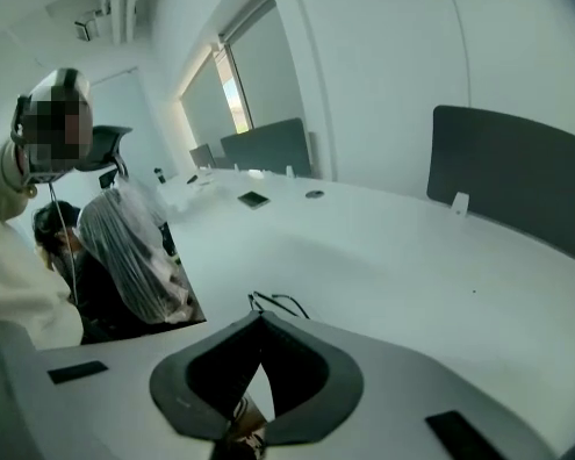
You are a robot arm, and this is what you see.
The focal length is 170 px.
pixel x=172, y=133 z-depth: 71.4 inches
pixel x=365, y=274 depth from viewpoint: 12.3 inches
pixel x=241, y=164 camera distance: 43.2 inches
pixel x=128, y=135 vs pixel x=277, y=290 closest: pixel x=277, y=290
